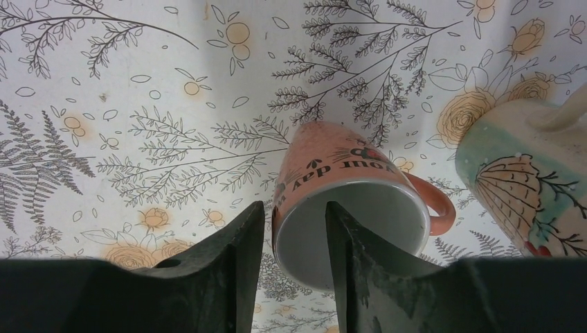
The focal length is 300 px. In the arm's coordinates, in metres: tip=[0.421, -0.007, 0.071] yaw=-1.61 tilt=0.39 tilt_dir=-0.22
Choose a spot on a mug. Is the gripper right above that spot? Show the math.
Mug: at (520, 162)
Going straight down, the gripper lands at: (294, 206)
Error right in the picture ≈ 0.122 m
Error up in the picture ≈ 0.015 m
Picture right, in the arm's axes = (cos(yaw), sin(yaw)) = (cos(-1.61), sin(-1.61)) = (-0.039, -0.999)
Picture up, in the arm's axes = (-sin(yaw), cos(yaw)) = (0.999, -0.039)
Move = error right × picture right + error up × picture up = 0.122 × (-0.039, -0.999) + 0.015 × (0.999, -0.039) = (0.010, -0.122) m
Target = tip + move = (0.421, -0.007) + (0.010, -0.122) = (0.431, -0.129) m
Distance to move = √(0.010² + (-0.122)²) = 0.122 m
Lined up (within 0.02 m)? 0.122 ≥ 0.02, so no
